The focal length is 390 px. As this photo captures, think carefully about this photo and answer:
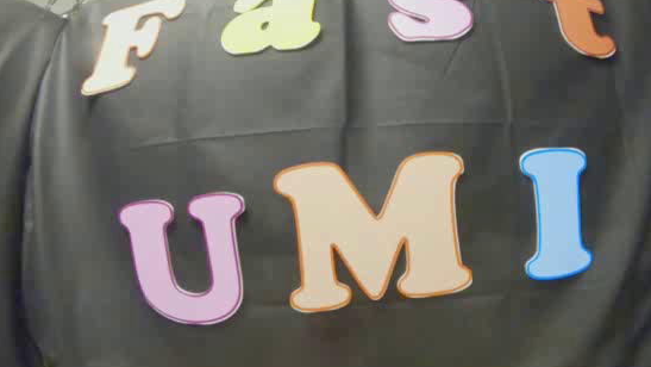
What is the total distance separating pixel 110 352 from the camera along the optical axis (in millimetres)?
753

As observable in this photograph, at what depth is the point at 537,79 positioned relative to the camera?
74.4cm

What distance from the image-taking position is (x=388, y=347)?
69.3cm

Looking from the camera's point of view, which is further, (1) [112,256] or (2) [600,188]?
(1) [112,256]

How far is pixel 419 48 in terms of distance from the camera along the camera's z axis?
30.75 inches

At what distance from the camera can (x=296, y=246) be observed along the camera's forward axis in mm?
736

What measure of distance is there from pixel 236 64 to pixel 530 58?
64.8 centimetres

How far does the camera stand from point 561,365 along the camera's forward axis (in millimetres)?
656

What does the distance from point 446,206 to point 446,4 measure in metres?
0.548

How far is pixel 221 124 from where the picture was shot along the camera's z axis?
79.8 centimetres

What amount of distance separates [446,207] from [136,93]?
76.9 cm

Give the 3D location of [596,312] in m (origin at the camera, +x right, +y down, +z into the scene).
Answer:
(0.594, 0.311, 0.662)

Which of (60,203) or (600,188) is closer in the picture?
(600,188)

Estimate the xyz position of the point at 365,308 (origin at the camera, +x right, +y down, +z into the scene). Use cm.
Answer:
(7.4, 27.1, 70.7)

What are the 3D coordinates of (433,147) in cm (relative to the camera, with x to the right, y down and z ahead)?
(20.8, -8.5, 74.0)

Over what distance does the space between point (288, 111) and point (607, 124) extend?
0.710m

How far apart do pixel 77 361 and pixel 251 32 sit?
1004 mm

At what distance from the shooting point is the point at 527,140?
0.727 meters

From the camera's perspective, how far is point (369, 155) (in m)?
0.747

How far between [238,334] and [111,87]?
2.458 feet
